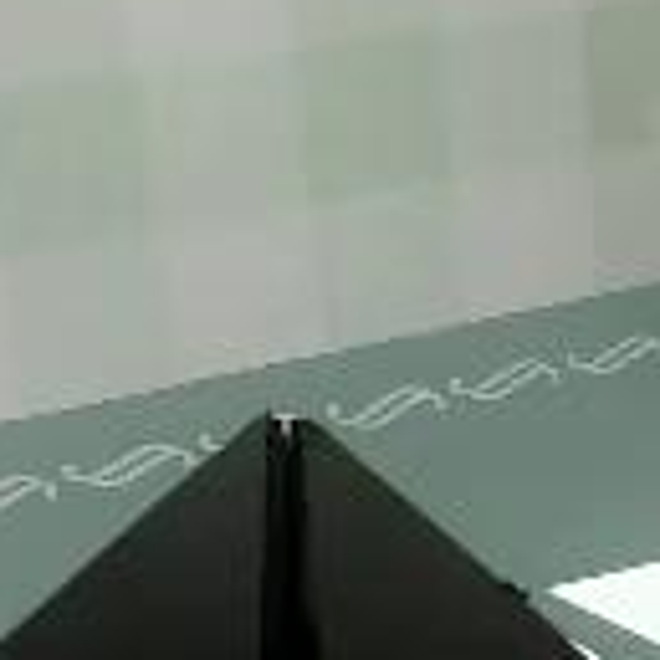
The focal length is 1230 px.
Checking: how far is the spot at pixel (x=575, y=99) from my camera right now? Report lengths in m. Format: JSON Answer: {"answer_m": 0.325}
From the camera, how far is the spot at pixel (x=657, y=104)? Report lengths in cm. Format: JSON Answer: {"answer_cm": 33.3}
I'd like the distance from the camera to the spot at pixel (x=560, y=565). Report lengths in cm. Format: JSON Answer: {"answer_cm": 36.2}
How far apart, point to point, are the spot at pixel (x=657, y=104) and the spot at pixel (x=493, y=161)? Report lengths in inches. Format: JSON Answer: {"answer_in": 2.0}
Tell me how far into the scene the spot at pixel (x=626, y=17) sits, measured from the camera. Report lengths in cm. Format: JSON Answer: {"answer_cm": 32.3}
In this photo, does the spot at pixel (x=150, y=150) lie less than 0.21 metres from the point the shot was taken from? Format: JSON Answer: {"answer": false}
